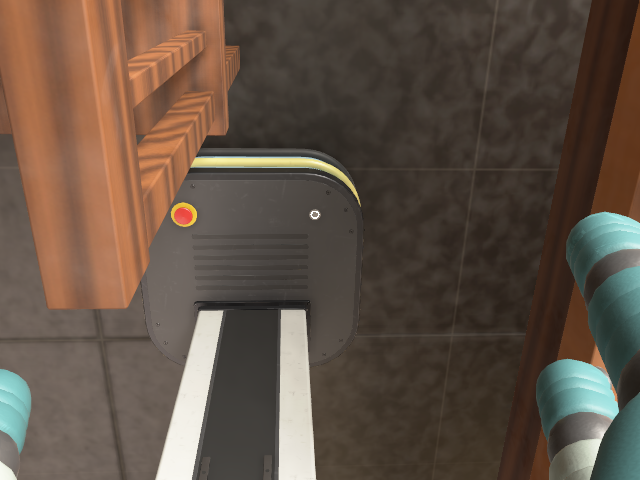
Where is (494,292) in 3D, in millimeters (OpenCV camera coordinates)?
(442, 133, 1459)

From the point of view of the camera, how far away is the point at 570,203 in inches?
25.61

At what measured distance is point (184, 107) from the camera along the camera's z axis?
0.633 m

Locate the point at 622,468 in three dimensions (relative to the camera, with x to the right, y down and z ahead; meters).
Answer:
(0.030, 0.023, 0.057)

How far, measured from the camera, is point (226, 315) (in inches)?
43.95

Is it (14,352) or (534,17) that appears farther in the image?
(14,352)

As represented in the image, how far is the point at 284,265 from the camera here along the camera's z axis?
1120 mm

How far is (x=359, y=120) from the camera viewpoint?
1260 mm

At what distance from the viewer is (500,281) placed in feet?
4.746

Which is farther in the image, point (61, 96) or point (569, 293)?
point (569, 293)

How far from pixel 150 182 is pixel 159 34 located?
14.69 inches

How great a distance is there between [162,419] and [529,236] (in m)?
1.077

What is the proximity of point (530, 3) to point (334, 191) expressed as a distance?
57.7 cm

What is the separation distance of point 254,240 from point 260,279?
8.4 cm

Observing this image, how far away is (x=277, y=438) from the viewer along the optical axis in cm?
81.7

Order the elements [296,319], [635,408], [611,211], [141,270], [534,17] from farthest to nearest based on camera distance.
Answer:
[534,17] → [296,319] → [611,211] → [141,270] → [635,408]

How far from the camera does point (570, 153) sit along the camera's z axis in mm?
650

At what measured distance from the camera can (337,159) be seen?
1.293m

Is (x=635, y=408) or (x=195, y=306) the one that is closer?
(x=635, y=408)

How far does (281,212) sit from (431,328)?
62.0 centimetres

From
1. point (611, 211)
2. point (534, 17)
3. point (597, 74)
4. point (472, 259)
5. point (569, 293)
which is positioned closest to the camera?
point (611, 211)

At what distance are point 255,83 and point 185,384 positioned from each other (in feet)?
2.095

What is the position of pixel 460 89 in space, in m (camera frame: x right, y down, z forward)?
(0.304, -0.325, 1.243)
